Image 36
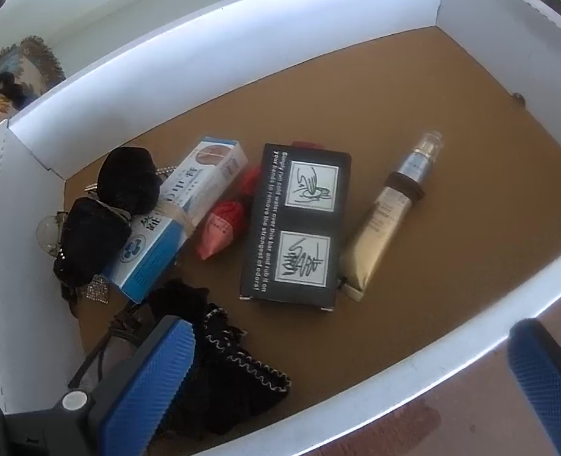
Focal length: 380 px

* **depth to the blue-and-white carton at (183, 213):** 26.5 centimeters.
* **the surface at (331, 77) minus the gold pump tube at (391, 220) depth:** 8.9 centimeters.
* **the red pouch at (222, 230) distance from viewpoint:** 27.2 centimeters.
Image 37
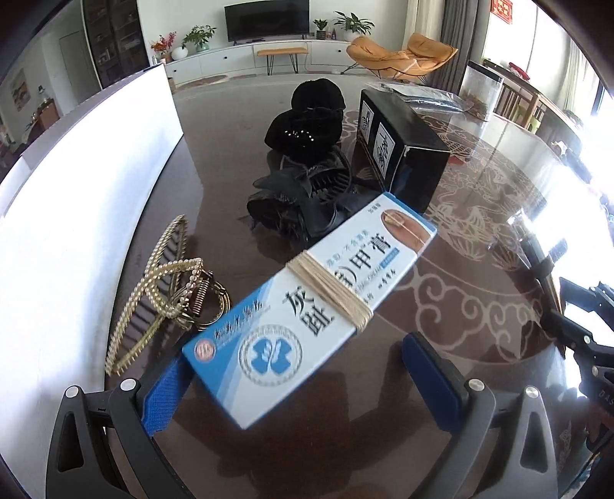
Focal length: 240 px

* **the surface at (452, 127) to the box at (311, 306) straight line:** 35.5 centimeters.
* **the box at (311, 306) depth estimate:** 9.6 centimeters.
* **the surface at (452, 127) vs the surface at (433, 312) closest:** The surface at (433, 312).
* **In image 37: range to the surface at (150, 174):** 17.2 centimeters.
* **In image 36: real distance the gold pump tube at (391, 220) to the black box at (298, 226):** 6.8 centimeters.
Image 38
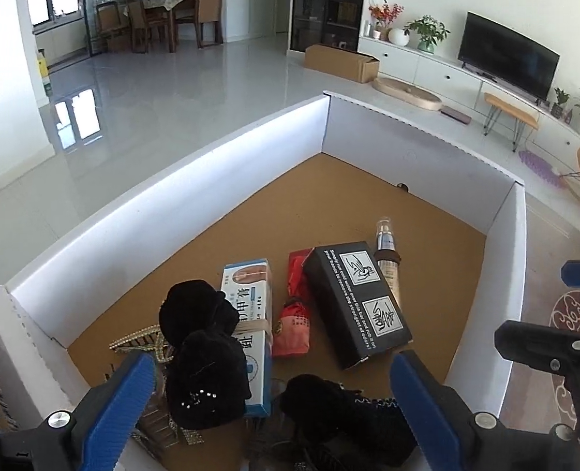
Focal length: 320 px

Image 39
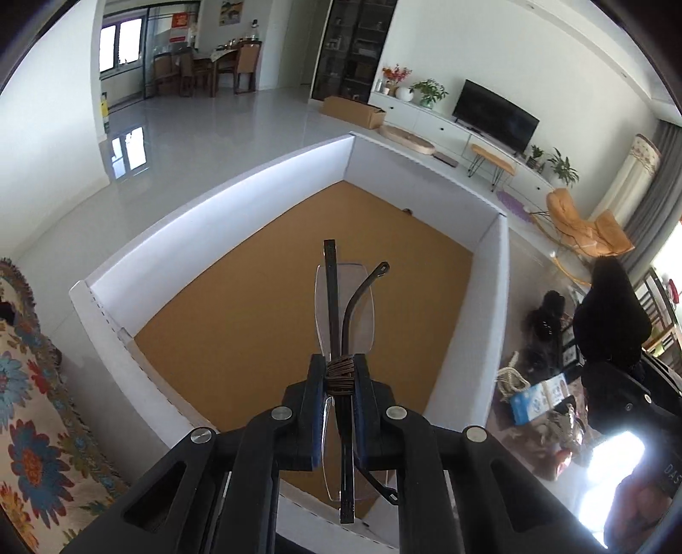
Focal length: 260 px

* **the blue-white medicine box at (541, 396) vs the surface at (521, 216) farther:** The surface at (521, 216).
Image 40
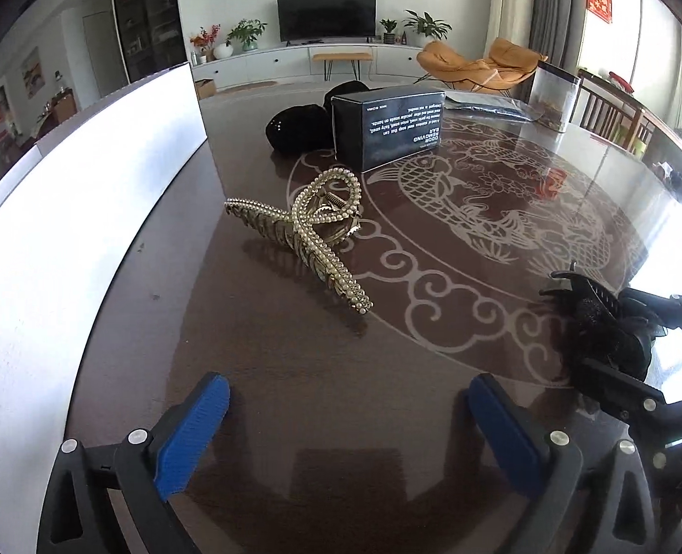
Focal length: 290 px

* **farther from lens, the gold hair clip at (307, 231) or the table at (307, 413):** The gold hair clip.
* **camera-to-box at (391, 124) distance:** 19.5 centimeters.
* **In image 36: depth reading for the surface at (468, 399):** 20.3 centimeters.
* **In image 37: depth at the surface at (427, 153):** 11.1 centimeters.
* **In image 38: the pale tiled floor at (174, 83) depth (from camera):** 240.0 centimeters.
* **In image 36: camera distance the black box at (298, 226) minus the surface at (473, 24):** -6.0 centimeters.
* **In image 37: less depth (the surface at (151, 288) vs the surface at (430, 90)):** The surface at (151, 288).
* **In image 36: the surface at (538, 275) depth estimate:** 13.7 centimeters.
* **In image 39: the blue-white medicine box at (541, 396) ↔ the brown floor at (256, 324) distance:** 37.6 centimeters.
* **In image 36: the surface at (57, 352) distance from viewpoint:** 24.5 centimeters.
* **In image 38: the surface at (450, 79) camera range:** 228.9 centimeters.
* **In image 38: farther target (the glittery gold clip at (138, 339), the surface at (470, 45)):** The surface at (470, 45).
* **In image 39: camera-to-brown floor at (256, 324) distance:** 27.4 centimeters.
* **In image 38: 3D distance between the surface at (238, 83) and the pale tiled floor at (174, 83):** 56.5 centimeters.
